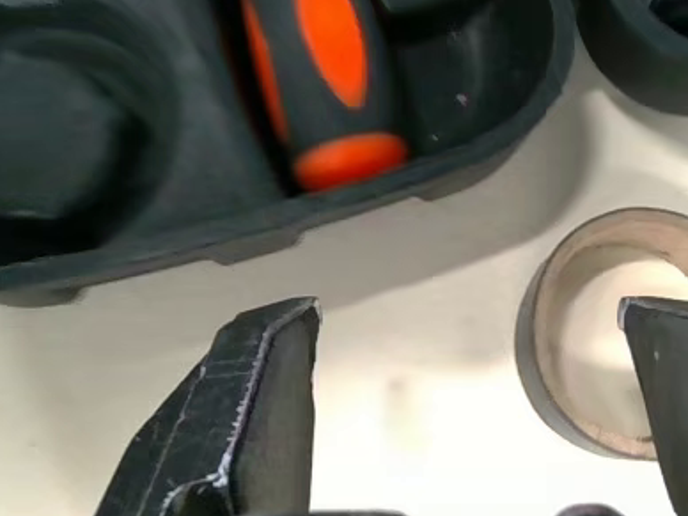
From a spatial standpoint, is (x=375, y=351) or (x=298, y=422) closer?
(x=298, y=422)

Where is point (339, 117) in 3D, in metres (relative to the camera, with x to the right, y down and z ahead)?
(-0.001, -0.025, 0.129)

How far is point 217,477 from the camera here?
64 mm

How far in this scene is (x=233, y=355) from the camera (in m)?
0.09

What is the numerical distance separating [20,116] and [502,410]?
103mm

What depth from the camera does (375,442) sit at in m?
0.13

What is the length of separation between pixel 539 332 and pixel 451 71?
58 mm

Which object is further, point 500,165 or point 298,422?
point 500,165

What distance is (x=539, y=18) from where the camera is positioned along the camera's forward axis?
132 millimetres

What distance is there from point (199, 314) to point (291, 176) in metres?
0.03

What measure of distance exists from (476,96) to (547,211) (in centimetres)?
2.9

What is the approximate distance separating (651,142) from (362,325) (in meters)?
0.07

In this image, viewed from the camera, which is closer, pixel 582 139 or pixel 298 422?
pixel 298 422

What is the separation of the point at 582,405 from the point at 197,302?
7.7cm

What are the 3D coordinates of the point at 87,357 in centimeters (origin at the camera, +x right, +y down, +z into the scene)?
(-4.7, 1.8, 13.3)

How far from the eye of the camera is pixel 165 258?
121mm

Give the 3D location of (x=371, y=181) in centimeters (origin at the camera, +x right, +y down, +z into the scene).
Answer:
(0.5, -1.3, 12.4)

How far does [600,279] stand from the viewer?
0.14 meters

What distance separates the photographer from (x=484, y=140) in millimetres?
125

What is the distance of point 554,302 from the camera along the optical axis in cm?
13.9

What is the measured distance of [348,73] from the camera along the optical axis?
0.431ft
